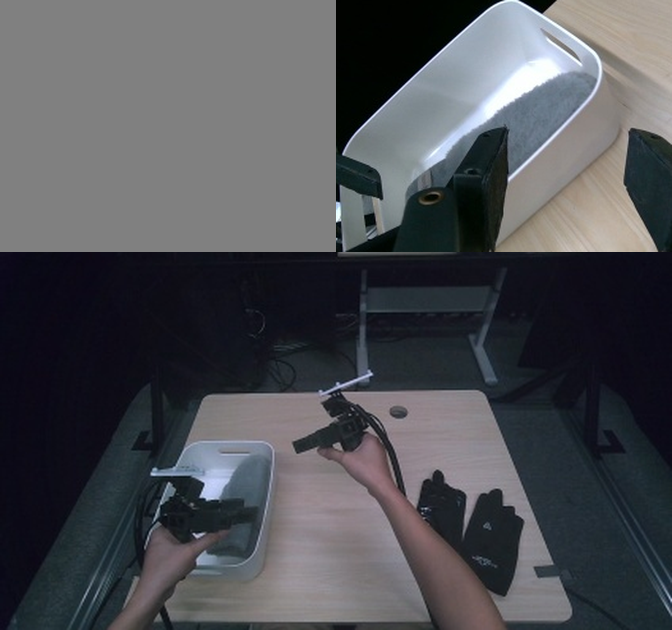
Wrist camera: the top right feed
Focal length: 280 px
Q: Please identify which of the cloth near (538, 117) and the bin near (428, 96) is nearest the camera.
[A] the cloth [B] the bin
A: A
Q: How far does the surface at (667, 127) lie from the point of view of this shot?
[A] 12.4cm [B] 6.2cm [C] 24.5cm [D] 3.2cm
A: C
Q: Give the depth of the surface at (595, 201) relative to the camera.
[A] 81.4cm [B] 146.4cm [C] 25.2cm [D] 45.3cm
A: C
Q: How far is it from the bin near (428, 96) over to the surface at (595, 201)?
[A] 23.6cm [B] 14.6cm
A: A
Q: The surface at (606, 91): less than 9.7cm from camera?
[A] Yes [B] No
A: B
